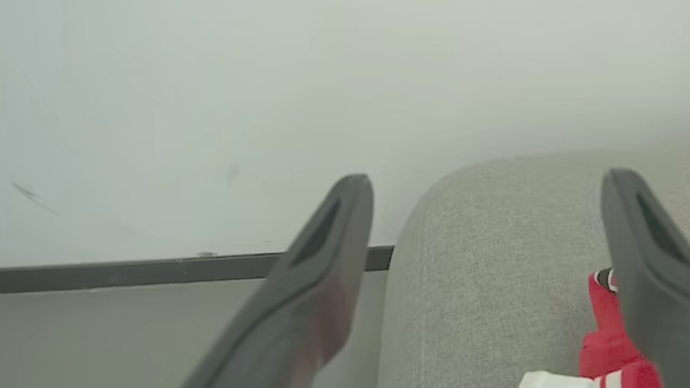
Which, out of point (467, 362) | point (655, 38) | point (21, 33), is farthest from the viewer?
point (21, 33)

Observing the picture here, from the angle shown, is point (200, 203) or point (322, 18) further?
point (200, 203)

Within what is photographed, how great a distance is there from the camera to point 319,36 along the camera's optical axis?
59.9 centimetres

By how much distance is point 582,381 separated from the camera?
20.5cm

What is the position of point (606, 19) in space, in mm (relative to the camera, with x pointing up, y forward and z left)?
(176, 545, -260)

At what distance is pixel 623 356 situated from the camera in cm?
19.4

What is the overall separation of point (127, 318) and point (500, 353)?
25.18 inches

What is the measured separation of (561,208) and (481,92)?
293 millimetres

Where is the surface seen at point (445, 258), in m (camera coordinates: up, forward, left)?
(-0.040, 0.355, -0.061)

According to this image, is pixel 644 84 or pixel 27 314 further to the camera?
pixel 27 314

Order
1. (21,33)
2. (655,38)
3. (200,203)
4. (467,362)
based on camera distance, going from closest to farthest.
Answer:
(467,362) → (655,38) → (21,33) → (200,203)

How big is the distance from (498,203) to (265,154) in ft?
1.257

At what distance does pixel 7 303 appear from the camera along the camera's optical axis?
0.872 metres

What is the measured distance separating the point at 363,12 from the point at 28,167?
0.442 m

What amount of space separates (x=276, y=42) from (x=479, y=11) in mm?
208

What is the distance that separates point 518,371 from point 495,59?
397 mm

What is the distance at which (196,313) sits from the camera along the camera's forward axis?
801 millimetres

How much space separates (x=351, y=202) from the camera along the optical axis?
100 millimetres

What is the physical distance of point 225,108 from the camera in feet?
2.191

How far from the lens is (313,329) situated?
0.086m

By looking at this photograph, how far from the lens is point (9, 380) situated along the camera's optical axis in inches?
30.25

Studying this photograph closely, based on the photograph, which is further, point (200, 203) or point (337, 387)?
point (200, 203)

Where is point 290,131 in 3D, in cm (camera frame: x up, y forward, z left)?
(7.1, 67.8, 5.9)
